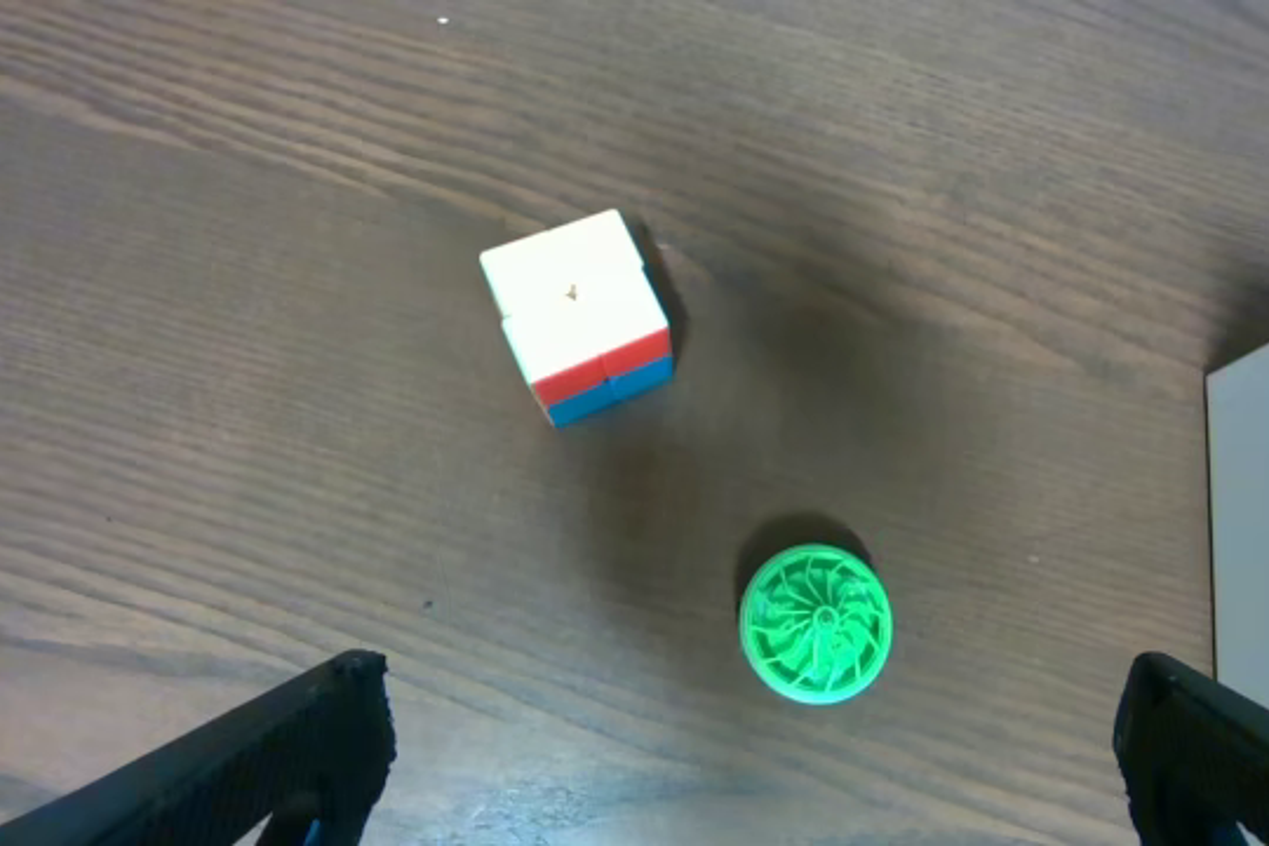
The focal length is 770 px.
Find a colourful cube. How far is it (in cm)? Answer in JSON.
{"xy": [579, 304], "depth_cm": 24.8}
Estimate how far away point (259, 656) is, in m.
0.255
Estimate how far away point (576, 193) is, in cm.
31.9
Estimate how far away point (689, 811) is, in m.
0.256
